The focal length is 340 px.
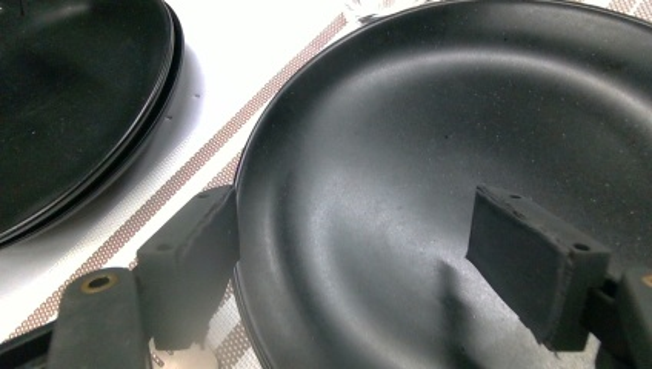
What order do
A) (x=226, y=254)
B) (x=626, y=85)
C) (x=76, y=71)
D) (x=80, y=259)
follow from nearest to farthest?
1. (x=226, y=254)
2. (x=626, y=85)
3. (x=80, y=259)
4. (x=76, y=71)

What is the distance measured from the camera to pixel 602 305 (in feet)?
0.206

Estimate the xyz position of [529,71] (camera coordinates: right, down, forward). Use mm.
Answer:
(100, -55, 163)

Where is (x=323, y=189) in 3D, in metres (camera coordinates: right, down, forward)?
(-0.001, 0.003, 0.159)

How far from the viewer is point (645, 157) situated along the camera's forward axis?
135 mm

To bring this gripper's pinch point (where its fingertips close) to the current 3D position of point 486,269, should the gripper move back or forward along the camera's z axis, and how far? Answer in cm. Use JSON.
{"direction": "back", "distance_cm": 2.0}

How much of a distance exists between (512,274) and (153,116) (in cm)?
18.2

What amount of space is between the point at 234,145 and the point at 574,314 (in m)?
0.171

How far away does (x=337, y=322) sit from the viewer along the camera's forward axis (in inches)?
5.08

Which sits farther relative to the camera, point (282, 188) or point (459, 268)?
point (282, 188)

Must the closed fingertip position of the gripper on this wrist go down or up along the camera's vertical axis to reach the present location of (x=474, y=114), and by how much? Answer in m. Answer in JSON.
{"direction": "up", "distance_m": 0.040}

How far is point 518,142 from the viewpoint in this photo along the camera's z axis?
0.151 metres

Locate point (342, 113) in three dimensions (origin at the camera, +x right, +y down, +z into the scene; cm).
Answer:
(0.9, -3.7, 17.4)

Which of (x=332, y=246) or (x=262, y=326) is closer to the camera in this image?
(x=262, y=326)

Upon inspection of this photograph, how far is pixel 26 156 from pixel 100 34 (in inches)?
3.90

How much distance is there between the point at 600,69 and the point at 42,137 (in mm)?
305

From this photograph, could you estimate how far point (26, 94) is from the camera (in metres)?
0.227

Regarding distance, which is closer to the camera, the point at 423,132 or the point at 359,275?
the point at 359,275

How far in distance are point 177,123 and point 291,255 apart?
12.6 centimetres

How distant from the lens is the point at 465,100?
0.166 m

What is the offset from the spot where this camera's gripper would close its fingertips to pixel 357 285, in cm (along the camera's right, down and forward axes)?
(0.4, 3.5, 2.5)

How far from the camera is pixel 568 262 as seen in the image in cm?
6.4

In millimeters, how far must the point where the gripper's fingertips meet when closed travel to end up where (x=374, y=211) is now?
42

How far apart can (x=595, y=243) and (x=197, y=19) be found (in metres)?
0.281

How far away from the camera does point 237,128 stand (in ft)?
0.655

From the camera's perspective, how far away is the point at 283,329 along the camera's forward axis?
0.124 m

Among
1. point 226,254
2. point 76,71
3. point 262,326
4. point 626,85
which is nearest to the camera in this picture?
point 226,254
